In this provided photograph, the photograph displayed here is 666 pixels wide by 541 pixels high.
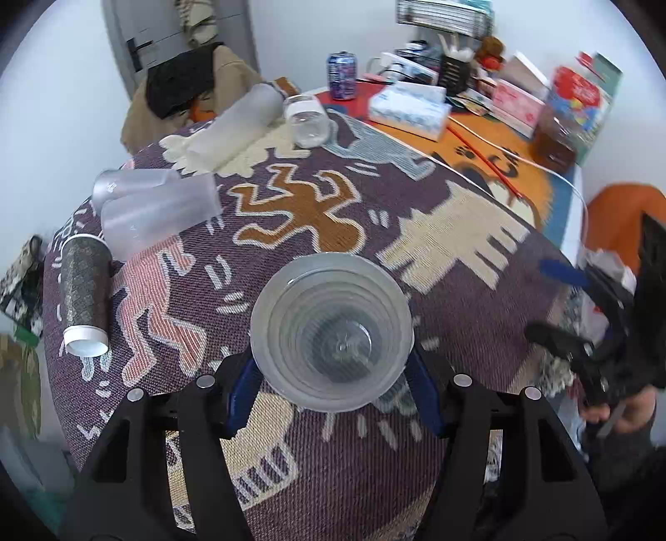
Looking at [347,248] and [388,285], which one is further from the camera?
[347,248]

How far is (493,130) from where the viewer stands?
45.6 cm

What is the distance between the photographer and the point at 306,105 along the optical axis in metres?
0.348

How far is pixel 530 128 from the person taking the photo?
1.428ft

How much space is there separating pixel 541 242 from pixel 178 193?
482 millimetres

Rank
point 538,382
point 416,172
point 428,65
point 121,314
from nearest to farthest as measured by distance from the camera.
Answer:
point 538,382 < point 121,314 < point 416,172 < point 428,65

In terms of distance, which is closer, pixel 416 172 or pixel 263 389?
pixel 263 389

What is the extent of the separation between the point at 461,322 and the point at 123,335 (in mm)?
377

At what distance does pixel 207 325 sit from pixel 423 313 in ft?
0.700

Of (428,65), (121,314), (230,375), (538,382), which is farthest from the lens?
(428,65)

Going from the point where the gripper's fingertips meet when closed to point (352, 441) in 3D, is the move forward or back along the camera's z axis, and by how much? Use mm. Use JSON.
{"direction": "forward", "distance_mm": 45}

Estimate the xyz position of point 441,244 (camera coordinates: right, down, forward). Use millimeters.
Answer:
(124, -26, 274)

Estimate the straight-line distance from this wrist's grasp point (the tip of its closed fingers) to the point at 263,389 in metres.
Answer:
0.117

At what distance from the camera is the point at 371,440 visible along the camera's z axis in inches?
6.92

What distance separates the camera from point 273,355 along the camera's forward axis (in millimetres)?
92

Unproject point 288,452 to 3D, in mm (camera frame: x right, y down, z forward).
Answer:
(-37, 155, 170)

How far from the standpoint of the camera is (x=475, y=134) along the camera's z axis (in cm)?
43.1

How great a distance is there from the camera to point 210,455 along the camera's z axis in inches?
1.82

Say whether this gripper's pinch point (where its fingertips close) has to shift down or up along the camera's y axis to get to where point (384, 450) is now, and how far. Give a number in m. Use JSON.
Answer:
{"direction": "down", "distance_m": 0.118}

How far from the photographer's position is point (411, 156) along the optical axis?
361 mm

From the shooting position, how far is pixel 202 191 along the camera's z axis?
272mm

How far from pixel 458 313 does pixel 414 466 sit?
15.3cm

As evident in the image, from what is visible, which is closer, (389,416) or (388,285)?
(388,285)

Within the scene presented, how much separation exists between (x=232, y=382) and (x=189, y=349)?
0.179 meters

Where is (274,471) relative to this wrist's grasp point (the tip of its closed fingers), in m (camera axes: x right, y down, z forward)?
(-0.049, 0.137, 0.029)

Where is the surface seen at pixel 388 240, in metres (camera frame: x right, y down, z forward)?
(0.061, -0.029, 0.278)

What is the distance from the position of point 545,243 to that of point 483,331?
0.601ft
